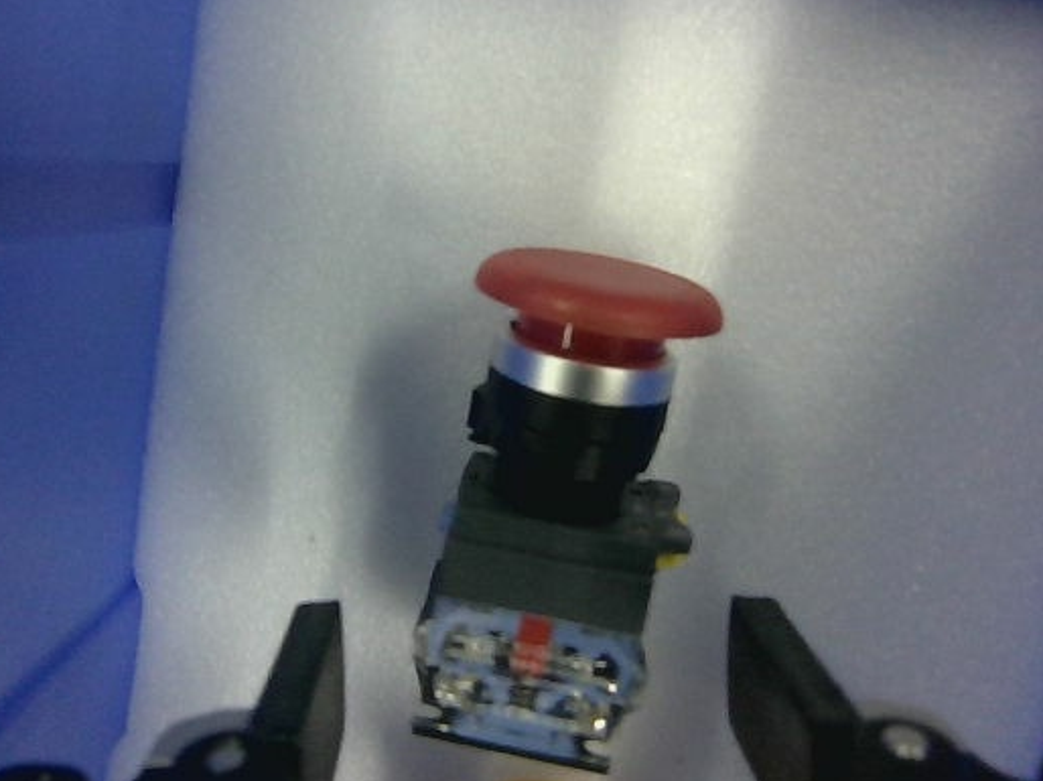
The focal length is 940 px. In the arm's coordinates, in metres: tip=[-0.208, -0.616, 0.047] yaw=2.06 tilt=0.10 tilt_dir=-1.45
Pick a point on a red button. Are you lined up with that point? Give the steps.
Red button: pixel (595, 429)
Where the gripper would land: (534, 648)
Error right in the picture: about 0.010 m
Error up in the picture: about 0.041 m
Picture right, in the arm's axes = (cos(yaw), sin(yaw)) = (cos(2.06), sin(2.06)) = (-0.470, 0.883)
Picture up, in the arm's axes = (-sin(yaw), cos(yaw)) = (-0.883, -0.470)
Move = error right * picture right + error up * picture up = 0.010 * (-0.470, 0.883) + 0.041 * (-0.883, -0.470) = (-0.041, -0.010) m
Target = tip + move = (-0.208, -0.616) + (-0.041, -0.010) = (-0.249, -0.626) m
Distance to move = sqrt((-0.041)^2 + (-0.010)^2) = 0.042 m
Lined up (within 0.02 m)? 0.042 >= 0.02, so no
